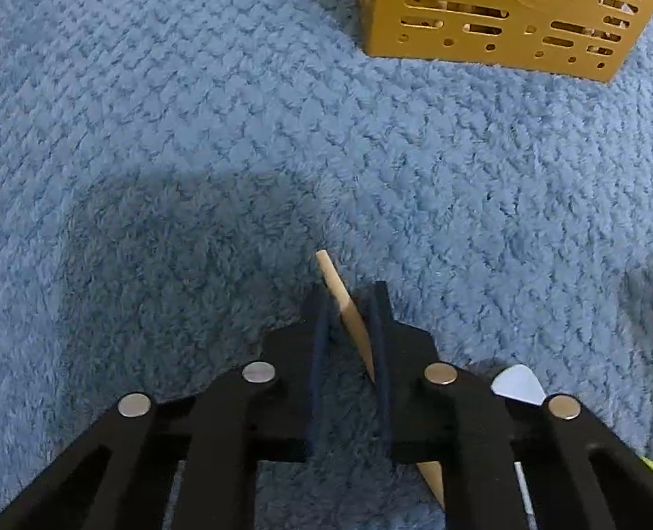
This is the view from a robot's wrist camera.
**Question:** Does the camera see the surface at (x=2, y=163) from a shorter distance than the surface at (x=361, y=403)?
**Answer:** Nope

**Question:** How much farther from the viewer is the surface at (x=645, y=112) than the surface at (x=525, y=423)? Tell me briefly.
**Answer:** 0.104 m farther.

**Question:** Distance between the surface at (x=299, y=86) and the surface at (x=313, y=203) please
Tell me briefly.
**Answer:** Approximately 0.058 m.

